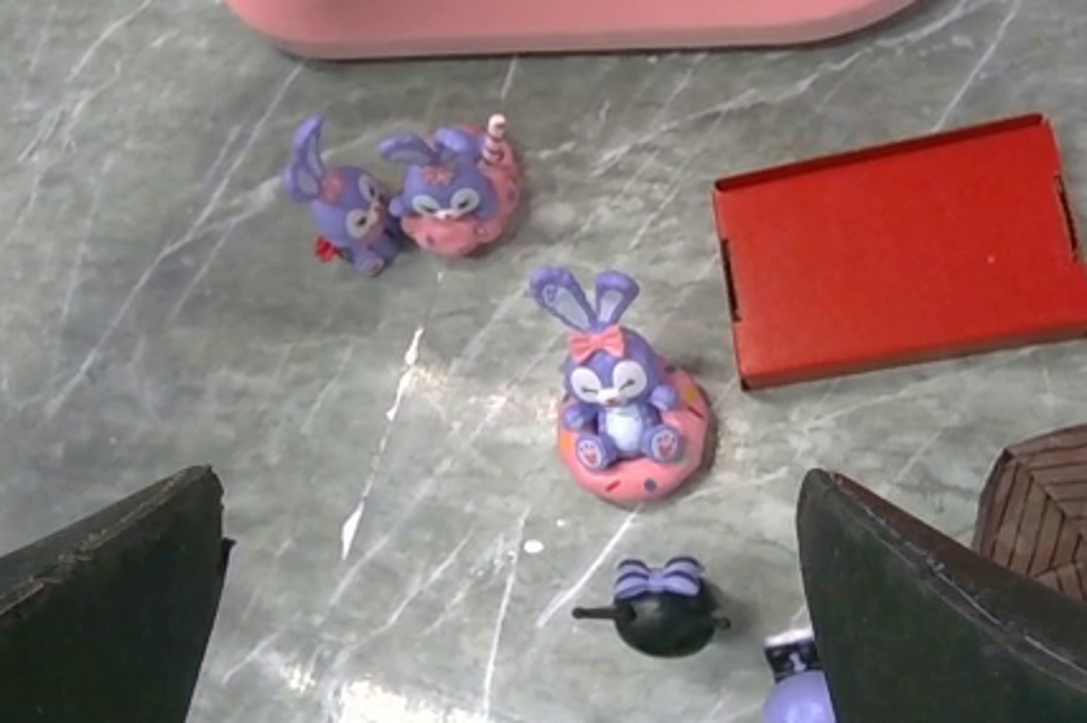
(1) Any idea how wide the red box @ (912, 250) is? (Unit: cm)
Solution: roughly 8.5 centimeters
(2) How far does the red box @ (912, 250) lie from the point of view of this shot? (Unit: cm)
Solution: About 37.5 centimeters from the camera.
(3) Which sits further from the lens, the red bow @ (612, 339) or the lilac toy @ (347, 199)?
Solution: The more distant is the lilac toy.
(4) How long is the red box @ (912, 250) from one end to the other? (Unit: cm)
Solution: It's about 12.6 centimeters long.
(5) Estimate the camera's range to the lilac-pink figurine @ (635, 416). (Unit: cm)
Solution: It's about 39.1 centimeters away.
